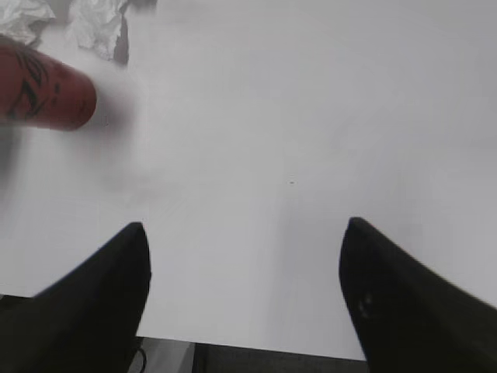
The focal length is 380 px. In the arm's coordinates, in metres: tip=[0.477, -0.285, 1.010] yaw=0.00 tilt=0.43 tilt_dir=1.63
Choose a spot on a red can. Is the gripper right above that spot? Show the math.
Red can: pixel (39, 93)
Spot straight below the gripper: (248, 200)
Gap right in the image ≈ -0.133 m
Gap up in the image ≈ 0.076 m
Image right, in the arm's axes = (cos(yaw), sin(yaw)) = (cos(0.00), sin(0.00)) = (1.000, 0.000)
Image up, in the arm's axes = (-sin(yaw), cos(yaw)) = (0.000, 1.000)
Move = gap right × image right + gap up × image up = -0.133 × (1.000, 0.000) + 0.076 × (0.000, 1.000) = (-0.133, 0.076) m
New position = tip + move = (0.477, -0.285) + (-0.133, 0.076) = (0.344, -0.209) m
Length of the move = √((-0.133)² + 0.076²) = 0.153 m
Lined up (within 0.02 m)? 0.153 ≥ 0.02, so no
